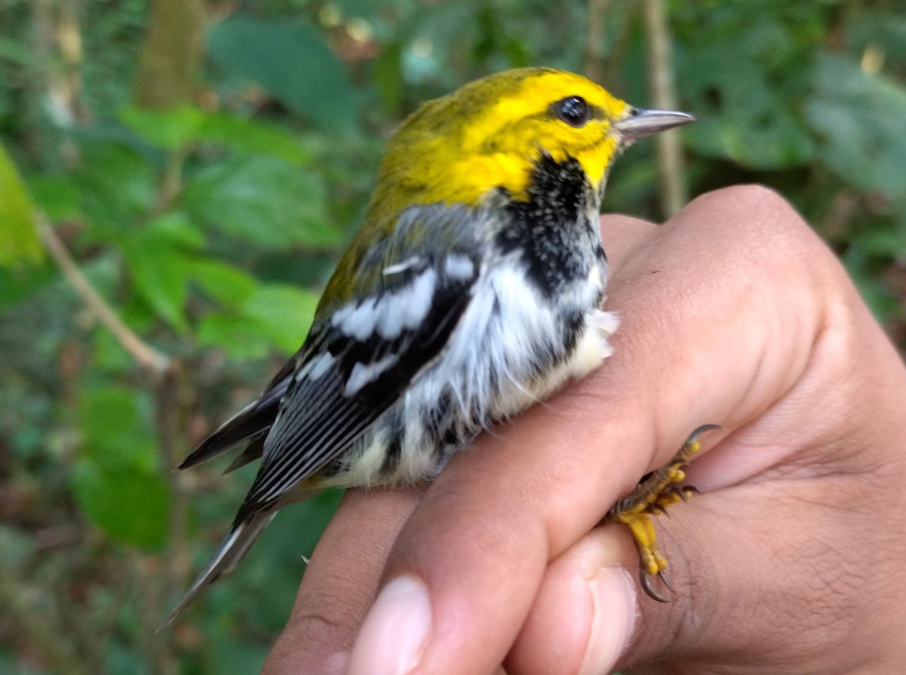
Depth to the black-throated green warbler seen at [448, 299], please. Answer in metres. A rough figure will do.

The depth is 0.17 metres.

